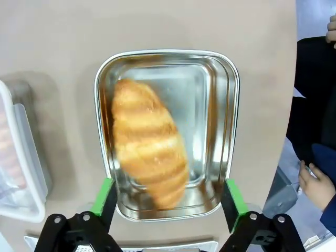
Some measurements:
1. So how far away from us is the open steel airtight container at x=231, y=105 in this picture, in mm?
174 mm
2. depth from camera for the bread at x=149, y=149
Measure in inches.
6.3 in
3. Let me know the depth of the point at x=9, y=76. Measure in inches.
7.1 in
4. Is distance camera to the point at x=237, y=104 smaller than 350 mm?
yes
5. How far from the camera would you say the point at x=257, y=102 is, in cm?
22.7 cm
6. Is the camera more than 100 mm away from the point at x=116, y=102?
yes
